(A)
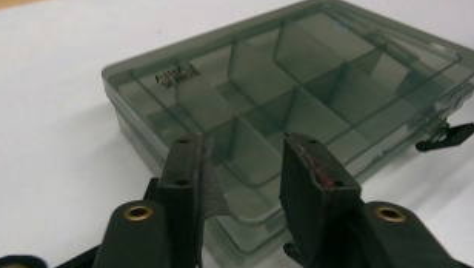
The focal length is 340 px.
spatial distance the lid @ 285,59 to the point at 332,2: 60 mm
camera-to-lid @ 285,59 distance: 279 mm
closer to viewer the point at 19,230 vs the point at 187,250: the point at 187,250
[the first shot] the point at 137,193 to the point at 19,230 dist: 65 mm
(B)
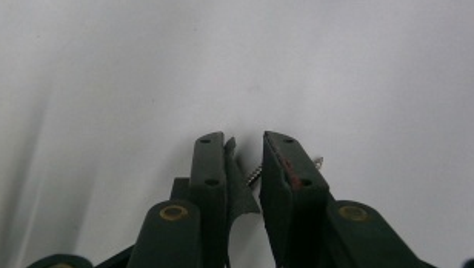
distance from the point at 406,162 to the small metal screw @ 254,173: 55 mm
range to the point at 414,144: 117 mm
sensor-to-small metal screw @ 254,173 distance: 99 mm
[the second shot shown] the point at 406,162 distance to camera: 117 mm
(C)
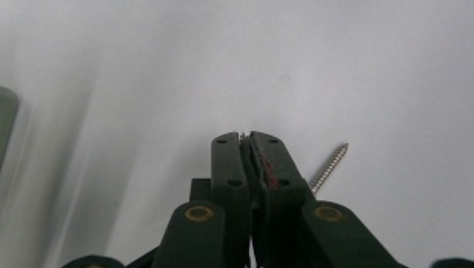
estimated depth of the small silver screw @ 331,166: 120 mm
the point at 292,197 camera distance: 71 mm
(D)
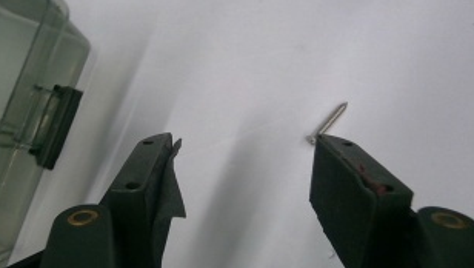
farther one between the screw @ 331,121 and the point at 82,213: the screw @ 331,121
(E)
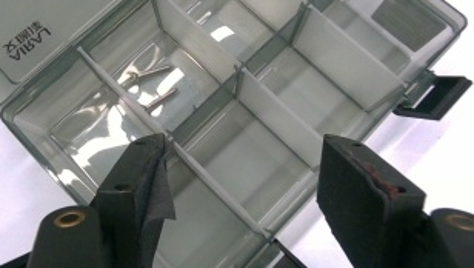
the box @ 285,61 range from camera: 209 mm
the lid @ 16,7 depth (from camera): 193 mm
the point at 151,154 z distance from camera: 88 mm
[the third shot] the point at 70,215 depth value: 111 mm
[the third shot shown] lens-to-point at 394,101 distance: 124 mm
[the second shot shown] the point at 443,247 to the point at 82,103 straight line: 131 mm
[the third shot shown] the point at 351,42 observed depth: 123 mm
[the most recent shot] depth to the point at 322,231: 188 mm
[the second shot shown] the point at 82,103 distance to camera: 104 mm
